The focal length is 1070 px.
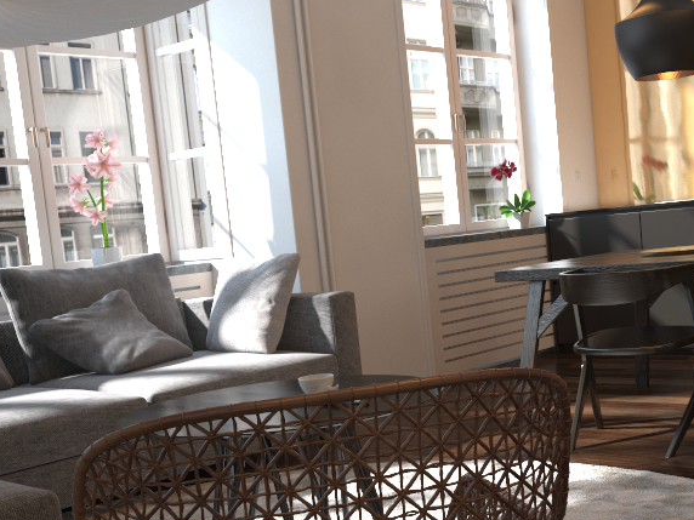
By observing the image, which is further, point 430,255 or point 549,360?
point 549,360

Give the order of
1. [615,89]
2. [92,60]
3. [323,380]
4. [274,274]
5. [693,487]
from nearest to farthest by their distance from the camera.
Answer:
1. [323,380]
2. [693,487]
3. [274,274]
4. [615,89]
5. [92,60]

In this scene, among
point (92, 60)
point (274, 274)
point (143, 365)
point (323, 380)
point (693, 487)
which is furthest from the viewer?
point (92, 60)

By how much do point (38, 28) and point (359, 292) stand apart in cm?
296

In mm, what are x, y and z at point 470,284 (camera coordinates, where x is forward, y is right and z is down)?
(6067, 700, 139)

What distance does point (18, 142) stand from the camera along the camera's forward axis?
110ft

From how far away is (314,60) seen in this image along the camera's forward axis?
207 inches

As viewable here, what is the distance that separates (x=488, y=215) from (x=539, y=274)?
160 feet

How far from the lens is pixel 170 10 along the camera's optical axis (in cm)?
265

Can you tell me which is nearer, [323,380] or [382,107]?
[323,380]

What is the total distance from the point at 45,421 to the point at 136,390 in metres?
0.45

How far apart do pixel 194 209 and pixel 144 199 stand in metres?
19.1

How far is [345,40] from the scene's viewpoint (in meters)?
5.42

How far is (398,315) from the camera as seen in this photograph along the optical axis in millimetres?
5611

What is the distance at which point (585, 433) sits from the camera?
4.25 m

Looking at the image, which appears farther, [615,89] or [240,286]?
[615,89]

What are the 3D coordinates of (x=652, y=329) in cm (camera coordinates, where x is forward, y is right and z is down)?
(412, 119, 27)

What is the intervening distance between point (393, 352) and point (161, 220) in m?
1.40

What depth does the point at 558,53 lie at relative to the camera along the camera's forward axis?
271 inches

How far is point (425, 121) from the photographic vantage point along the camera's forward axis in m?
51.5

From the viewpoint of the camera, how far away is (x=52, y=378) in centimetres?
434

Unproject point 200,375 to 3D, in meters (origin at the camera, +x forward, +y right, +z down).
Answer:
(4.01, -0.54, 0.43)

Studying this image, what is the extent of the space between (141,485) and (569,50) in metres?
6.17
